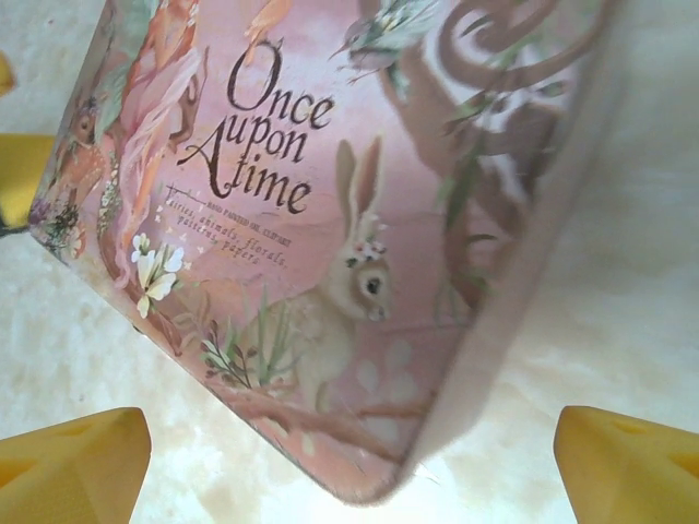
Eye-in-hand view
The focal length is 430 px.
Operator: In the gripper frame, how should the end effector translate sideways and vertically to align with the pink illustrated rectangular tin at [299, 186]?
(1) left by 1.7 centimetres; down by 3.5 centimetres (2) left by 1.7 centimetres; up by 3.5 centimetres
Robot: 2
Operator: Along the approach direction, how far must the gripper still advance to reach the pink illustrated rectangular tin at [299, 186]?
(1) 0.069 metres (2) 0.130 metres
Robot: 1
